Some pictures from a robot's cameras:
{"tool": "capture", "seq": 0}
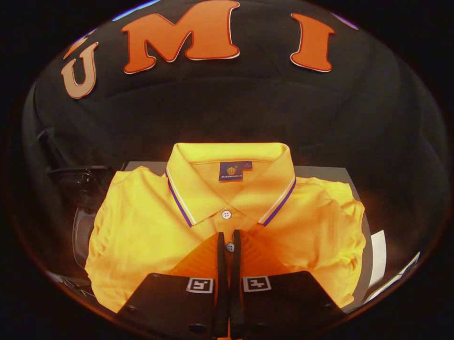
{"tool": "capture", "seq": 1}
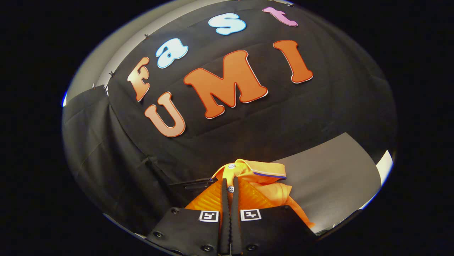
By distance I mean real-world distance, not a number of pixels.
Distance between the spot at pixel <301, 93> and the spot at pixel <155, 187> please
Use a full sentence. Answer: A string stretched from the spot at pixel <301, 93> to the spot at pixel <155, 187> would measure 143.1 centimeters.
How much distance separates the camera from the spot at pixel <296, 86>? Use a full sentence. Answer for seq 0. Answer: The z-distance from the camera to the spot at pixel <296, 86> is 45.3 centimeters.
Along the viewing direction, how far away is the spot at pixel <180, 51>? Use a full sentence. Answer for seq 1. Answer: Seen from the camera, the spot at pixel <180, 51> lies at a depth of 49.8 centimeters.
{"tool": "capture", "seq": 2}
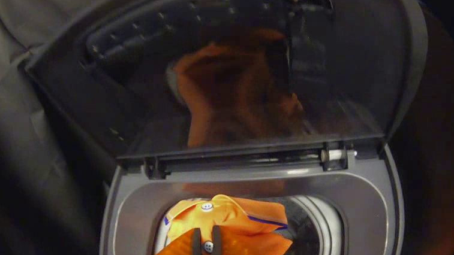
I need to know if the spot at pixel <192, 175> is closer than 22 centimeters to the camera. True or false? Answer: true
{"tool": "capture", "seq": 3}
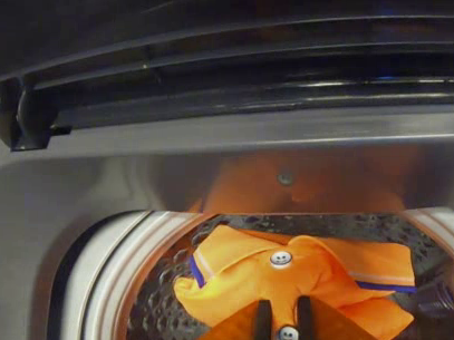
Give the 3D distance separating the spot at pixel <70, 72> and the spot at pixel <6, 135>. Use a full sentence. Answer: The 3D distance between the spot at pixel <70, 72> and the spot at pixel <6, 135> comes to 3.1 centimeters.
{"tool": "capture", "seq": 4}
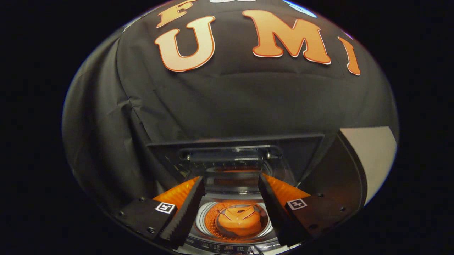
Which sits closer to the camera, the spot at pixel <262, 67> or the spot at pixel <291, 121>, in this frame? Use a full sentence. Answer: Of the spot at pixel <291, 121> and the spot at pixel <262, 67>, the one nearer the lens is the spot at pixel <262, 67>.
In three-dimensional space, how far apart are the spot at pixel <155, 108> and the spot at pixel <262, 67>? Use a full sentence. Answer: The segment joining the spot at pixel <155, 108> and the spot at pixel <262, 67> has a length of 59.1 centimeters.
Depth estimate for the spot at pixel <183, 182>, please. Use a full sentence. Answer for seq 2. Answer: The picture puts the spot at pixel <183, 182> at a depth of 15.5 centimeters.
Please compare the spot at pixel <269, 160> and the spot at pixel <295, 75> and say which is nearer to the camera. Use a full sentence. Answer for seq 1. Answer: Checking the spot at pixel <269, 160> against the spot at pixel <295, 75>, the one with less depth is the spot at pixel <295, 75>.
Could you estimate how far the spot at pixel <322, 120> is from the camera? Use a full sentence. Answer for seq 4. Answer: The distance from the camera to the spot at pixel <322, 120> is 43.0 centimeters.
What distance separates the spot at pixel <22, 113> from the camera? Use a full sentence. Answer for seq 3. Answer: By my estimate, the spot at pixel <22, 113> is 8.7 centimeters from the camera.
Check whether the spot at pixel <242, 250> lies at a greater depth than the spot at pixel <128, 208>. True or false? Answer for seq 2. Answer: false
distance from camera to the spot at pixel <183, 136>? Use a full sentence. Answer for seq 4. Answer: Looking through the camera, the spot at pixel <183, 136> is about 67.0 centimeters away.
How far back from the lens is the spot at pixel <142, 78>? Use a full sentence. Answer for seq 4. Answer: The camera is separated from the spot at pixel <142, 78> by 43.8 centimeters.
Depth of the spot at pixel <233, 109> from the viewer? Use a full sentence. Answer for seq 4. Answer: The distance between the lens and the spot at pixel <233, 109> is 49.5 centimeters.
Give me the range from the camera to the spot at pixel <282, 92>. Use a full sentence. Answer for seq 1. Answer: Looking through the camera, the spot at pixel <282, 92> is about 58.1 centimeters away.
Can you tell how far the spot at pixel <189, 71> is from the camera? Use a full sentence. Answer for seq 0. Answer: Measured from the camera, the spot at pixel <189, 71> is 41.2 centimeters away.
